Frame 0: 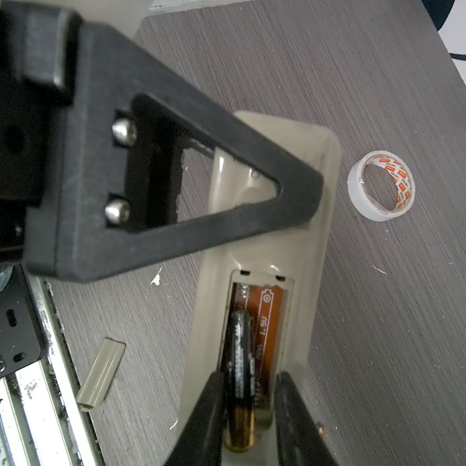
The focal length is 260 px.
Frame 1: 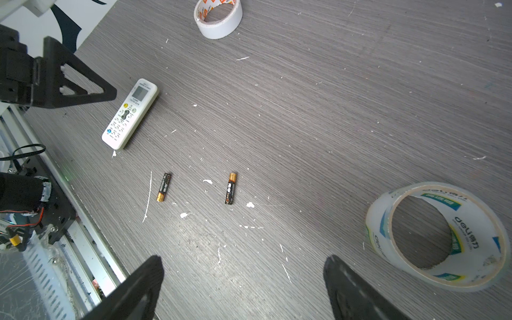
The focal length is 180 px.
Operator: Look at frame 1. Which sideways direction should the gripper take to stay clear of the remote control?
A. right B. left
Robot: A. right
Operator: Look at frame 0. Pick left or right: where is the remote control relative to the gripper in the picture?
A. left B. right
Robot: B. right
